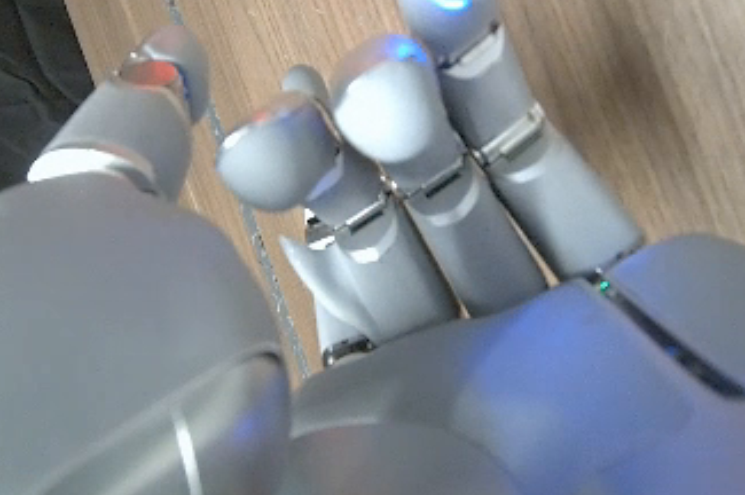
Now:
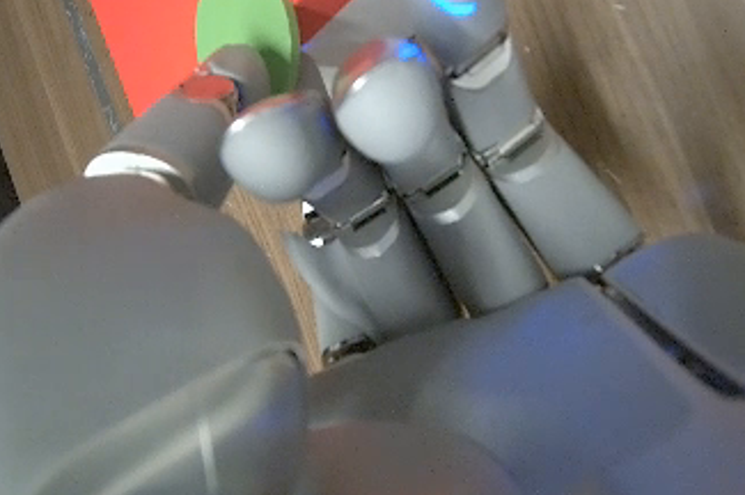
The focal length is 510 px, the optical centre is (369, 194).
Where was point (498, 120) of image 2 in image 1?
moved
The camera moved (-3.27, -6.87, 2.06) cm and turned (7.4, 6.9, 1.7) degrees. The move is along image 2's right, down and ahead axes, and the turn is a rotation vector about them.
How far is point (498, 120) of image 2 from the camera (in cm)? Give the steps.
In image 1: it moved, so can't triangulate
Depth by eye ≈ 9.2 cm
